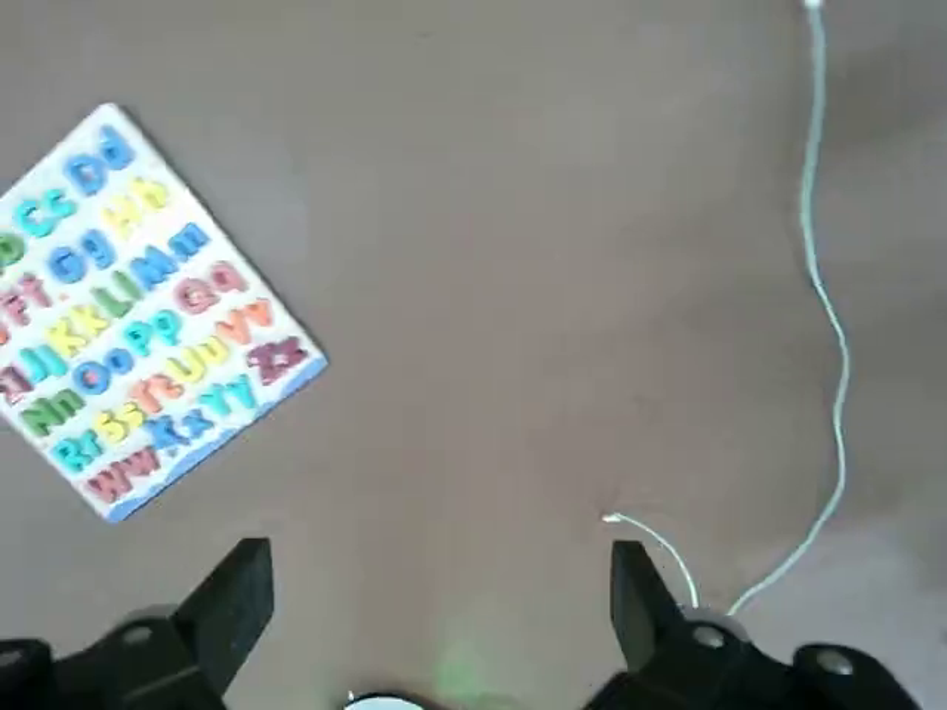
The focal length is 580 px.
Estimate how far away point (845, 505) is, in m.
0.61
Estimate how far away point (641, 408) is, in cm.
58.3
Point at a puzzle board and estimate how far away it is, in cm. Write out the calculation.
Location: (141, 311)
Edges: (6, 193), (216, 449)
Size in pixels = √((216 − 6)² + (449 − 193)²) = 331 px
Actual size ≈ 30.1 cm
Distance from the camera = focal length × actual size ÷ size in pixels = 580 × 30.1 ÷ 331 = 52.7 cm
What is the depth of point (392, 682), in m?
0.67
